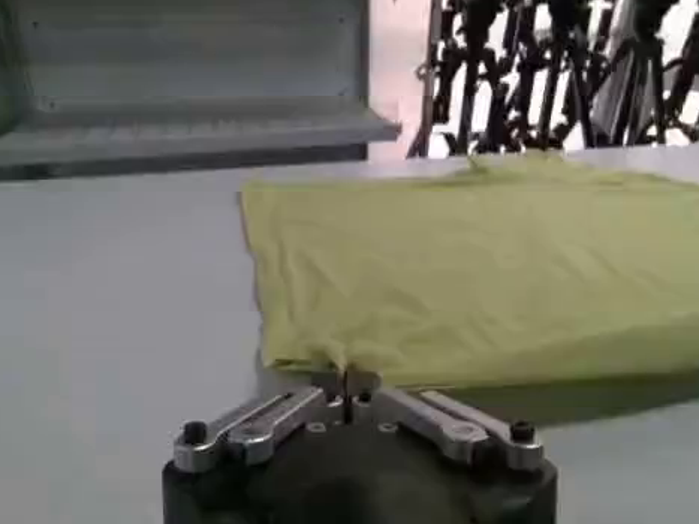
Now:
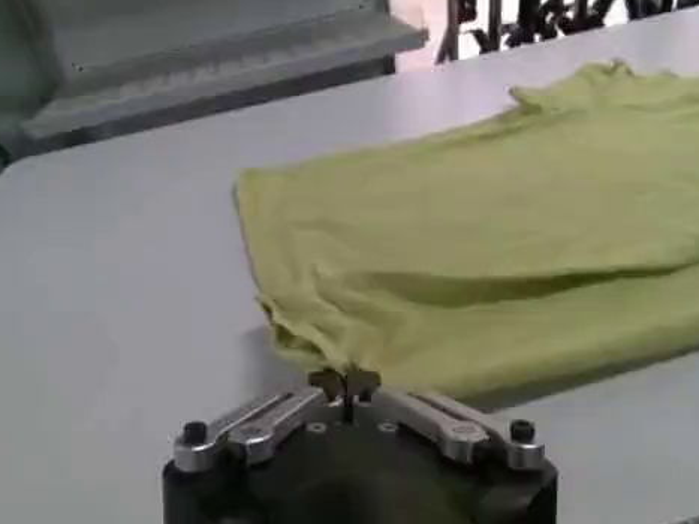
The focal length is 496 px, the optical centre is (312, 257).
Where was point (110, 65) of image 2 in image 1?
[83, 106]
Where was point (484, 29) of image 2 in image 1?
[454, 133]
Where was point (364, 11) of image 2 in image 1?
[344, 98]
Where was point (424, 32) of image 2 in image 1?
[398, 126]
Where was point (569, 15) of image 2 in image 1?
[533, 134]
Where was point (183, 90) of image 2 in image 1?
[152, 143]
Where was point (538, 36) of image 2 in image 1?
[503, 148]
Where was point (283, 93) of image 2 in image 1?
[255, 162]
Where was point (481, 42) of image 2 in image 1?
[450, 144]
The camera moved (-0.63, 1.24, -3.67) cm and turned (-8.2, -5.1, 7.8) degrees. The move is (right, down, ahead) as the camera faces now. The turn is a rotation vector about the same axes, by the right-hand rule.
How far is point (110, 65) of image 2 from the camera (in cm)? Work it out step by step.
Match in image 1: (83, 106)
Lens distortion: small
With the camera's turn undone = (83, 106) rotated by (8.2, 5.1, -7.8) degrees = (101, 63)
Shift in x = 101 − 110 = -9 px, too small to triangulate
Estimated depth ≈ 133.4 cm
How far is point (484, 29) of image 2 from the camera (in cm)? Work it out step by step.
Match in image 1: (454, 133)
Lens distortion: small
With the camera's turn undone = (454, 133) rotated by (8.2, 5.1, -7.8) degrees = (487, 26)
Shift in x = 487 − 484 = 3 px, too small to triangulate
Estimated depth ≈ 129.6 cm
